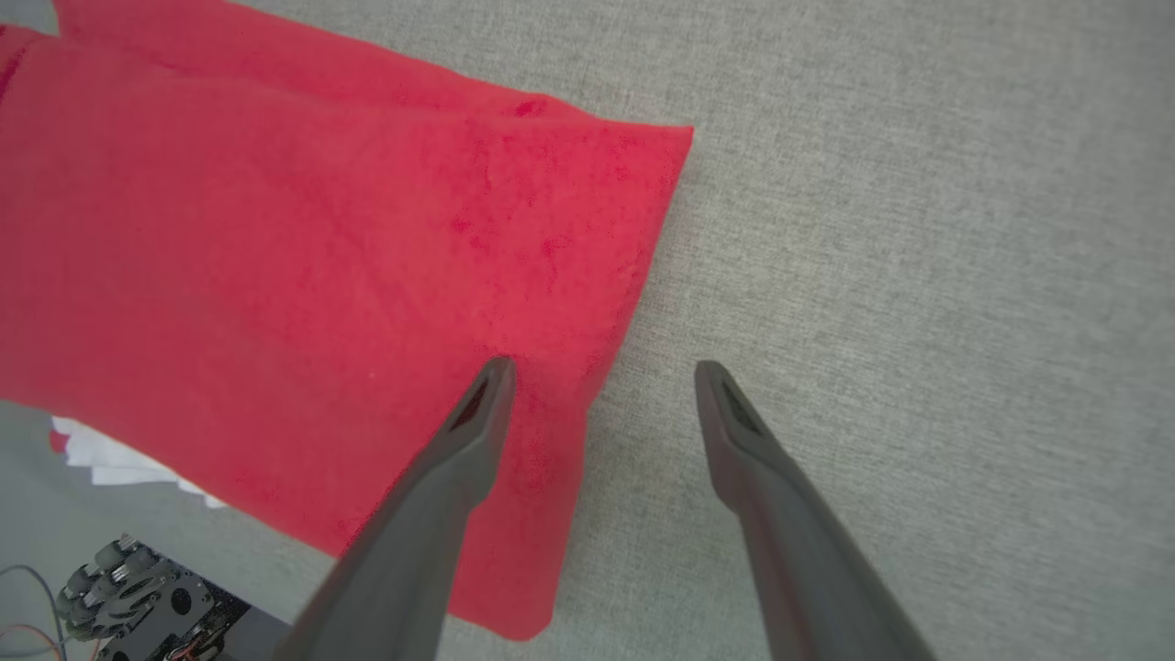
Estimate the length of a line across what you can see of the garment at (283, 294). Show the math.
Real size ≈ 15.8 cm
Endpoints: (222, 500), (359, 40)
Apparent size = √((359 − 222)² + (500 − 40)²) = 480 px
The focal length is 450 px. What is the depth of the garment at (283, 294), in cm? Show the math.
Distance from the camera = focal length × real size / apparent size = 450 × 15.8 / 480 = 14.8 cm
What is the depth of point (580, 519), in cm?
14.4
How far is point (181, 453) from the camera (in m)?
0.14
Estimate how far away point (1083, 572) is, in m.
0.12
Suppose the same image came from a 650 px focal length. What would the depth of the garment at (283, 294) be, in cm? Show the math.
Distance from the camera = focal length × real size / apparent size = 650 × 15.8 / 480 = 21.4 cm
